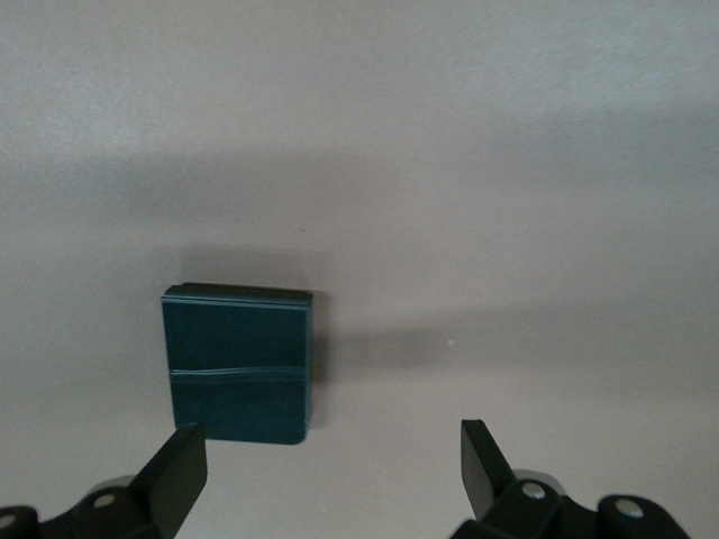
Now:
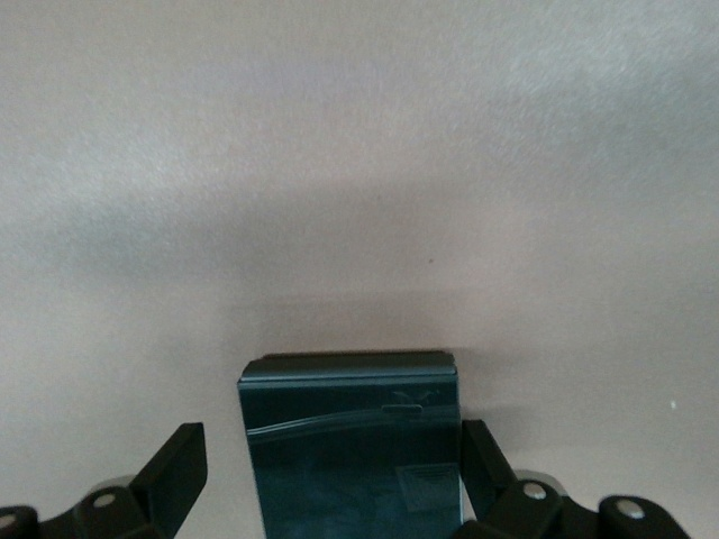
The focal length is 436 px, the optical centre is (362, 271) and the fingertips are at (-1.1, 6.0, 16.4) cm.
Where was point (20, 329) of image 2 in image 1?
out of view
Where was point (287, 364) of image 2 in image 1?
[198, 289]
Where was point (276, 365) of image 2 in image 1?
[191, 289]
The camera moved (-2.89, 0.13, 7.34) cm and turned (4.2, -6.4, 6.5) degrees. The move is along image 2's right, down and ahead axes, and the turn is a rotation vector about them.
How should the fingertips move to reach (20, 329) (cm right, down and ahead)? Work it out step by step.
Match in image 1: out of view, so can't triangulate
Depth by eye ≈ 16.2 cm
Right of the camera = (x − centre x) × depth ÷ focal length = (20 − 362) × 16.2 ÷ 436 = -12.7 cm
Down from the camera = (y − centre y) × depth ÷ focal length = (329 − 271) × 16.2 ÷ 436 = 2.2 cm
Offset = (right, down, depth) − fingertips = (-12.7, 2.2, 16.2) − (-1.1, 6.0, 16.4) = (-11.6, -3.8, -0.2) cm
If I closed now, would that point be between the fingertips? no
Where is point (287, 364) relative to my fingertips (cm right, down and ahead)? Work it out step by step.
Match in image 1: (198, 289)
Lens distortion: small
With the camera's turn undone = (198, 289) rotated by (-4.2, 6.4, -6.5) degrees = (255, 335)
Shift in x = 255 − 287 = -32 px
Pixels from centre = 255 − 362 = -107 px
Depth = (focal length × move right − pixels from centre × move ahead) ÷ shift = (436 × (-2.89) − (-107) × 7.34) ÷ (-32) = (-1260.04 − (-785.38)) ÷ (-32) = -474.66 ÷ (-32) = 14.8 cm
Right of the camera = (x − centre x) × depth ÷ focal length = (287 − 362) × 14.8 ÷ 436 = -2.5 cm
Down from the camera = (y − centre y) × depth ÷ focal length = (364 − 271) × 14.8 ÷ 436 = 3.2 cm
Offset = (right, down, depth) − fingertips = (-2.5, 3.2, 14.8) − (-1.1, 6.0, 16.4) = (-1.4, -2.8, -1.6) cm
If I closed now, would that point be between the fingertips? no
